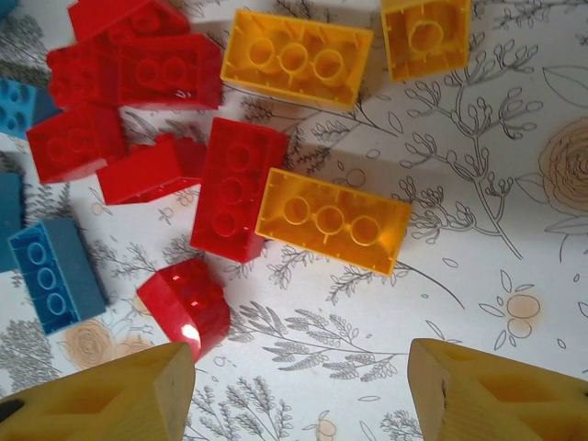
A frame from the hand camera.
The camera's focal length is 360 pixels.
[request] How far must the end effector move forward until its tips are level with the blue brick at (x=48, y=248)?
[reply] About 11.6 centimeters.
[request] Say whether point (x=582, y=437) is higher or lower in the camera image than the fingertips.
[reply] Lower.
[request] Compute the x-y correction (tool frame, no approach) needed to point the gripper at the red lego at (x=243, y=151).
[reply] 2.5 centimeters left, 3.0 centimeters up.
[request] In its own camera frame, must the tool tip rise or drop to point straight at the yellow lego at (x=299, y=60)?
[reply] Up.
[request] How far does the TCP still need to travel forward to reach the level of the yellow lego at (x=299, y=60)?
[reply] About 10.5 centimeters.
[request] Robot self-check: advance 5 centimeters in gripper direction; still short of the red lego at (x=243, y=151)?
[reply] Yes.
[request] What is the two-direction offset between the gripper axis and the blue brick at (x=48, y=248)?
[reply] 14.8 centimeters left, 3.3 centimeters down.
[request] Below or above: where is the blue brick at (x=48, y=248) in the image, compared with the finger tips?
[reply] Above.
